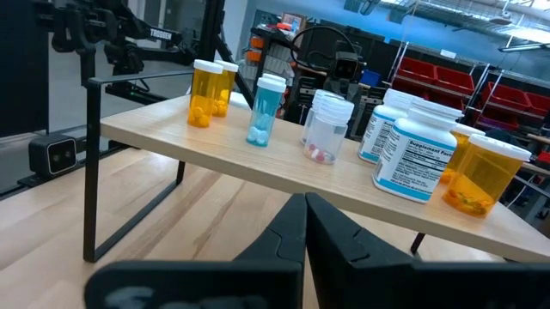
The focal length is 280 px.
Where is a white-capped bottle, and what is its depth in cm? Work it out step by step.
Pixel: (421, 142)
Endpoints: (399, 195), (438, 104)
Size in pixels = √((438 - 399)² + (195 - 104)²) = 99 px
Actual size ≈ 8.2 cm
Depth = focal length × actual size / size in pixels = 280 × 8.2 / 99 = 23.2 cm
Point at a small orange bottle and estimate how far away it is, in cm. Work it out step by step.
Pixel: (207, 74)
Endpoints: (191, 91), (215, 97)
Size in pixels = √((215 - 191)² + (97 - 91)²) = 25 px
Actual size ≈ 2.3 cm
Depth = focal length × actual size / size in pixels = 280 × 2.3 / 25 = 25.8 cm
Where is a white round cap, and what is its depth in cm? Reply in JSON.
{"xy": [499, 147], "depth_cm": 22.5}
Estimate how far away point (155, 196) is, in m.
0.394
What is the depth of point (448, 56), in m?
3.571
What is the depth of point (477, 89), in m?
3.675
